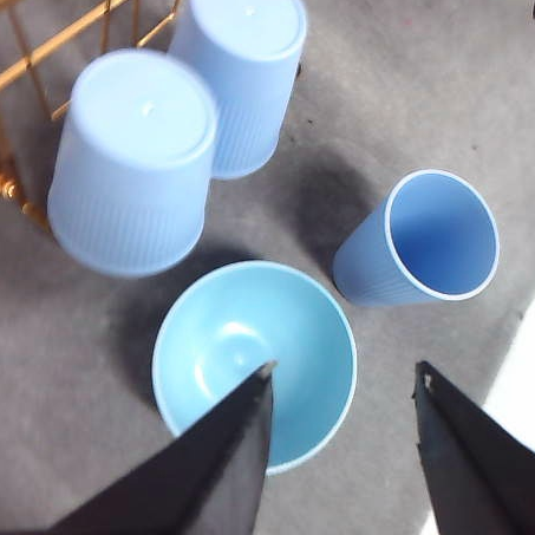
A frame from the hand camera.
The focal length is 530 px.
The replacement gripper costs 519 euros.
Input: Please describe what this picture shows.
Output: The picture shows a light blue bowl and three blue cups, two of them upside down, on a grey surface beside part of a gold wire rack, with dark gripper fingers at the lower edge.
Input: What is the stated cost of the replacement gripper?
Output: The replacement gripper costs 519 euros.
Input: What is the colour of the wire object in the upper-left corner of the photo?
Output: Gold or brass
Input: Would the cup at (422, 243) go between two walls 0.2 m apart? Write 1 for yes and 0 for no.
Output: 1
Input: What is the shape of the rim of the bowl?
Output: Round
